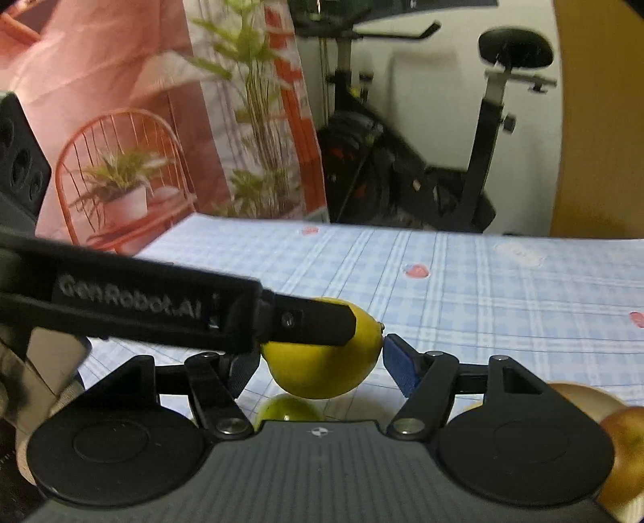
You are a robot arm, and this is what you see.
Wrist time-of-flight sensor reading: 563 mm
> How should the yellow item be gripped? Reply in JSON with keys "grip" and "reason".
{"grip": "gentle but firm", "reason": "it is rounded and could bruise or slip"}
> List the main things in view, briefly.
Gripper, fruits, table, exercise bike, printed backdrop
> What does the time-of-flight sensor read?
The time-of-flight sensor reads 563 mm.
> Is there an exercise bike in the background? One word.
Yes
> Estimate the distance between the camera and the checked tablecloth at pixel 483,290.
26.4 centimetres
